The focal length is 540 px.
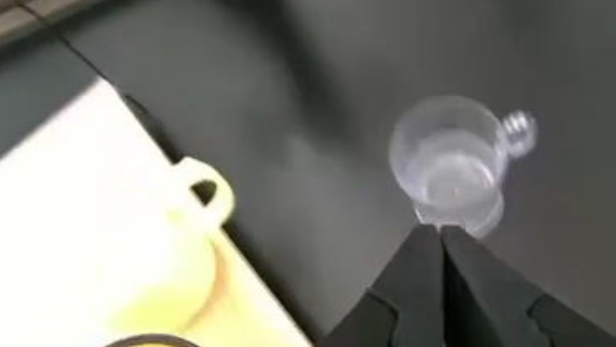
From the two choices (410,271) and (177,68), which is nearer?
(410,271)

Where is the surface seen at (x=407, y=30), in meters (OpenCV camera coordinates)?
(0.090, -0.130, 0.474)

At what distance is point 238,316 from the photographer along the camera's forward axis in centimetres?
37.3

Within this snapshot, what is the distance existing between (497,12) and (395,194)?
0.192 meters

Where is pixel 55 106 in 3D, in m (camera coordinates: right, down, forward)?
(-0.243, -0.066, 0.562)

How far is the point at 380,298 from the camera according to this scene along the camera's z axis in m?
0.073

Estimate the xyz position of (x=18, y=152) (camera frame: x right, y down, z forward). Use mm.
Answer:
(-255, -19, 521)

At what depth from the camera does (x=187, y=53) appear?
1.772 ft

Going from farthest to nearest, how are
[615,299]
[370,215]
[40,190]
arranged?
[40,190] → [370,215] → [615,299]

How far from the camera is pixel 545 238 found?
1.202ft

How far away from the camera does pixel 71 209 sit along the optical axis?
1.545ft

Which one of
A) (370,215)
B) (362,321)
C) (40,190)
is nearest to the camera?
(362,321)

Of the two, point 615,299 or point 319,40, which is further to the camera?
point 319,40

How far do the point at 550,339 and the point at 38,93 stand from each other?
60.4cm

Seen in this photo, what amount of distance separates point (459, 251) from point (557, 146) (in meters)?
0.346

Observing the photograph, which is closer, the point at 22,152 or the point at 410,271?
the point at 410,271

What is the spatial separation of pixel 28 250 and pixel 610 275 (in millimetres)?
449

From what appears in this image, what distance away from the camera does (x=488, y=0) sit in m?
0.461

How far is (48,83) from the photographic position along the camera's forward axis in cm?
57.8

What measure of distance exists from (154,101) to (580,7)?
39.7 centimetres

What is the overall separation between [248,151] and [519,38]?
9.96 inches

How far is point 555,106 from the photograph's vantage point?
402 mm

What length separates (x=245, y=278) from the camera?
0.381m
